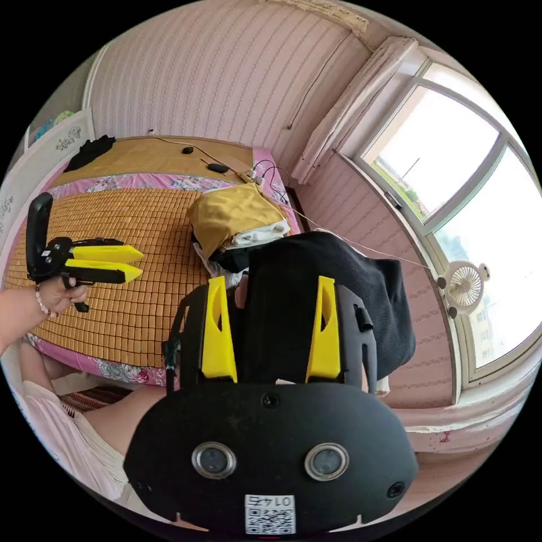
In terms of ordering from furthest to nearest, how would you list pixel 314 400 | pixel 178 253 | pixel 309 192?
1. pixel 309 192
2. pixel 178 253
3. pixel 314 400

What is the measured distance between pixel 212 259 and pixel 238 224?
5.24 inches

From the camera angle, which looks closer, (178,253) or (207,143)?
(178,253)

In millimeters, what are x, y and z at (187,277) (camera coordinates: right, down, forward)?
(-260, 0, 442)

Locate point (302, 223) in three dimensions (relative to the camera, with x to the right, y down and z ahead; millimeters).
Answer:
(314, -563, 1595)

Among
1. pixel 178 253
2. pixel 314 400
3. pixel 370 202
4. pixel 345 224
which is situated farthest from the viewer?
pixel 345 224

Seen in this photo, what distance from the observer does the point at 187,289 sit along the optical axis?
1.398 feet

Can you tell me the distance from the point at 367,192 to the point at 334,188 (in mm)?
349

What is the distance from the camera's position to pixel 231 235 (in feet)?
1.289

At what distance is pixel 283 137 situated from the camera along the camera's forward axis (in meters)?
1.204

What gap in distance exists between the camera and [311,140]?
1.127 m

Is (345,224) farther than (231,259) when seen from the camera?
Yes

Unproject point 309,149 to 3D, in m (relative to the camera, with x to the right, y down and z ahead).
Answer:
(0.341, -1.183, 1.168)

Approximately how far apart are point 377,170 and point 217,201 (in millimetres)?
1413

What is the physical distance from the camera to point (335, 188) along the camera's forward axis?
117.1 cm

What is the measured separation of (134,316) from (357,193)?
1.401 meters

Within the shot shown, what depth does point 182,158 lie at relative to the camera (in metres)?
0.776

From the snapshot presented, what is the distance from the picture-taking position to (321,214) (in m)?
1.332

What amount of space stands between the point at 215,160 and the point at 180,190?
45.9cm

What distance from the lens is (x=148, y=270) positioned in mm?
399

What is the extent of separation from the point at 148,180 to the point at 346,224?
1.312 meters

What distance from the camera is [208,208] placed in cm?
40.1

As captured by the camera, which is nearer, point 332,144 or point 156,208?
point 156,208
